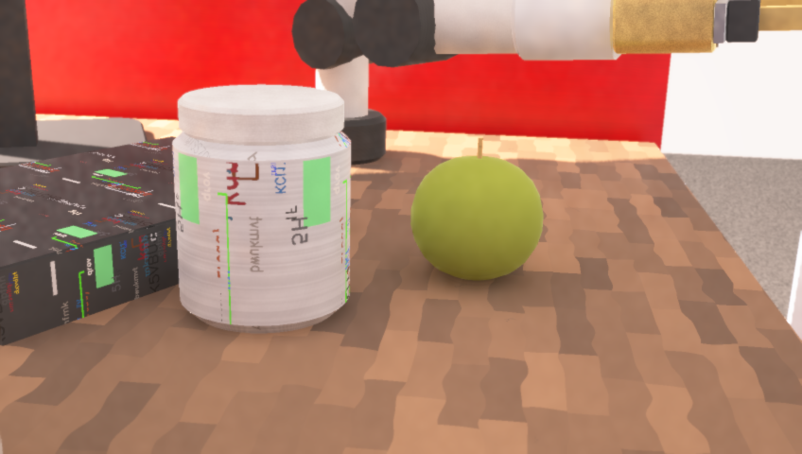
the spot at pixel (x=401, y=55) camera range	559 millimetres
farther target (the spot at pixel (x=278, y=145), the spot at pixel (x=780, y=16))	The spot at pixel (x=780, y=16)
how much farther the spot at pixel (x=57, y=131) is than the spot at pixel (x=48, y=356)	383 millimetres
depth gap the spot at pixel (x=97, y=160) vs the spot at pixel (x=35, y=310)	168 millimetres
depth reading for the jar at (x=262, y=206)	374 millimetres
